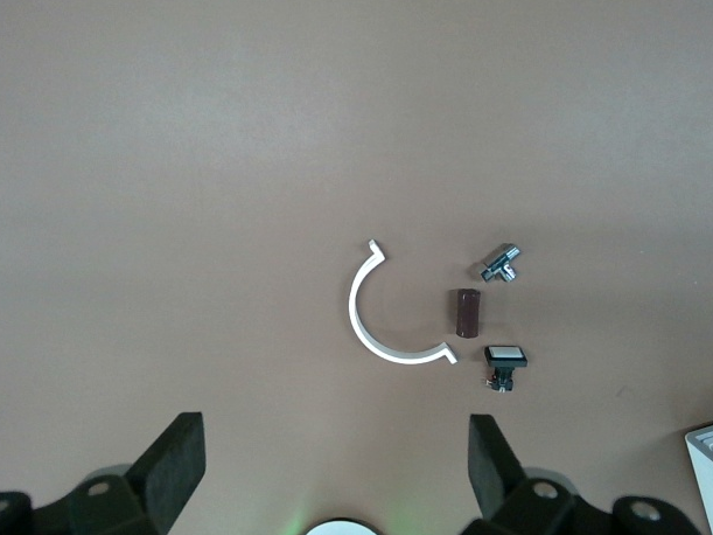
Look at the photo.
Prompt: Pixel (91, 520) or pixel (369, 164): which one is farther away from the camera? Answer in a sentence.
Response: Pixel (369, 164) is farther.

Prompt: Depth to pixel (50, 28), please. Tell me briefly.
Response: Close to 573 mm.

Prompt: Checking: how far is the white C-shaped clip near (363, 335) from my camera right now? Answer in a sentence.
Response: It's about 614 mm away.

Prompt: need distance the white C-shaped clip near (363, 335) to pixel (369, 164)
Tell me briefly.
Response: About 228 mm.

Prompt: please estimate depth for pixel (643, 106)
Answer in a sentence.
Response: It's 546 mm away.

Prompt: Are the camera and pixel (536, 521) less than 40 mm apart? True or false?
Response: False.

